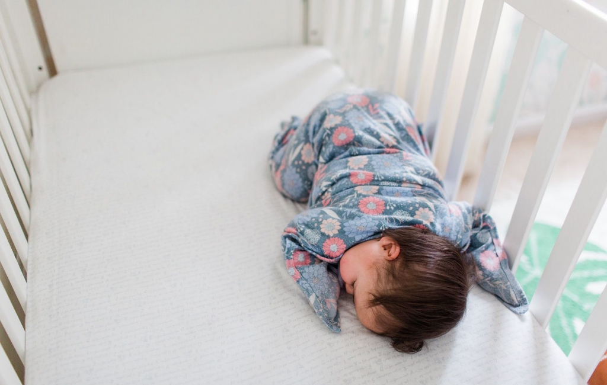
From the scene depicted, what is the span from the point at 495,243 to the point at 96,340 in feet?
2.61

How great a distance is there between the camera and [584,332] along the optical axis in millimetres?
826

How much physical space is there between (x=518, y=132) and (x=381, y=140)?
3.99 feet

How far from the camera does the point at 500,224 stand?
1.67 m

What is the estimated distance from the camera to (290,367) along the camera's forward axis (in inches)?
32.5

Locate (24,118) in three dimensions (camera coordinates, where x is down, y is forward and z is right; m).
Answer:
(-0.20, 1.30, -0.75)

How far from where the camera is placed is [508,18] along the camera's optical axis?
1501 mm

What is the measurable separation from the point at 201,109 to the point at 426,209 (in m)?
0.79

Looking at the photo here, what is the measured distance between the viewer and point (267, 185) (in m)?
1.23

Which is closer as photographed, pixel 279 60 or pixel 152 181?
pixel 152 181

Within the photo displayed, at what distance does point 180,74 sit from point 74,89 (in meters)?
0.32

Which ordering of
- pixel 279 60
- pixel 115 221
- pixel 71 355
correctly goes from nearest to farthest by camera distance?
pixel 71 355 < pixel 115 221 < pixel 279 60

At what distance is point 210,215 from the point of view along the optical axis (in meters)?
1.12

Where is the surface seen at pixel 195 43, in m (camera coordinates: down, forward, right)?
(-0.51, 1.65, -0.37)

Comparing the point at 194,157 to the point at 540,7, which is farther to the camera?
the point at 194,157

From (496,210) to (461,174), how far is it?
664mm

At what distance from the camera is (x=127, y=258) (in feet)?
3.32

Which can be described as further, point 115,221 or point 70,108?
point 70,108

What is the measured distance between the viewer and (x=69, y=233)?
1055mm

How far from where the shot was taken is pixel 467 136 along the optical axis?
1.10 m

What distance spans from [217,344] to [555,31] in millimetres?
793

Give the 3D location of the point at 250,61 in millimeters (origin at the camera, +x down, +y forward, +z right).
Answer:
(-452, 1663, -183)

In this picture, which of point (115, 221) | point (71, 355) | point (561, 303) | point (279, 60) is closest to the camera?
point (71, 355)
